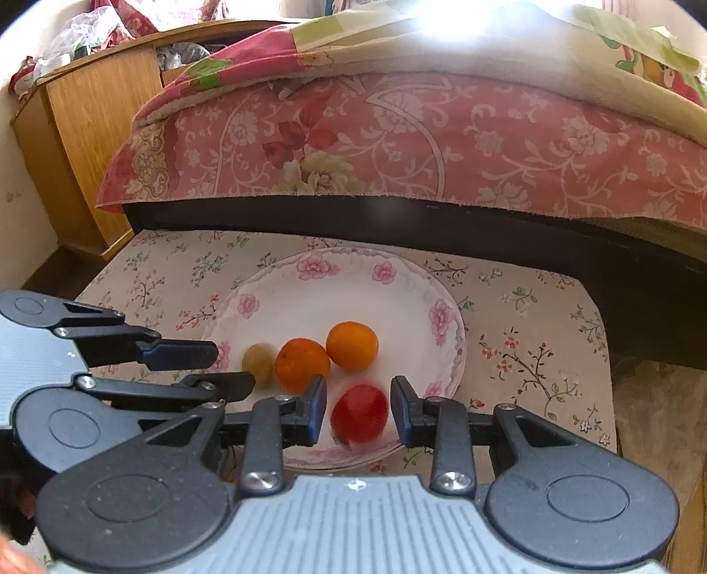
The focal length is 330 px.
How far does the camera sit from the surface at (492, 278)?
The camera is 27.8cm from the surface at (492, 278).

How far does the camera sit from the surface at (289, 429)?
The camera is 9.5cm from the surface at (289, 429).

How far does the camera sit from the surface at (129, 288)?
The camera is 33.0cm from the surface at (129, 288).

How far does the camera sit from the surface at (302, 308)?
The camera is 26.7cm from the surface at (302, 308).

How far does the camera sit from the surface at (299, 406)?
The camera is 10.4cm from the surface at (299, 406).

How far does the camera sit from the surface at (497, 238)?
The camera is 27.6cm from the surface at (497, 238).

